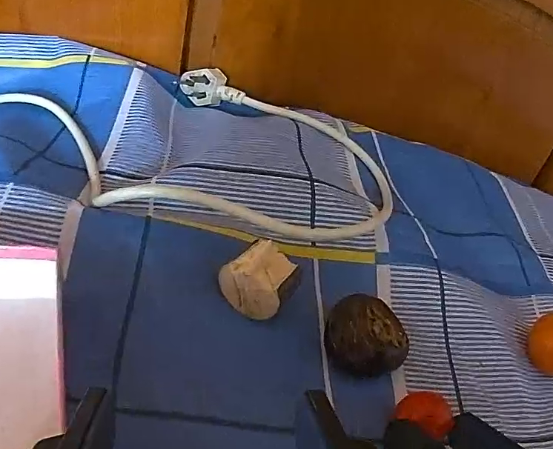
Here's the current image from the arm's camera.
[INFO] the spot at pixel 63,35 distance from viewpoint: 32.0 centimetres
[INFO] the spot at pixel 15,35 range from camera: 30.1 centimetres
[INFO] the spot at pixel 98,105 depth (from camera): 30.2 centimetres
